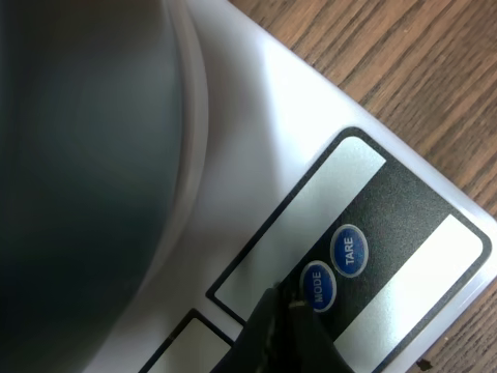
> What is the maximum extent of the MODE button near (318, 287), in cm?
1.6
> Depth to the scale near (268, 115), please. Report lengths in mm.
101
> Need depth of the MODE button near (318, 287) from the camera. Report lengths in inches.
4.0
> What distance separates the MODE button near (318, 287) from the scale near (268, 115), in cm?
5.4
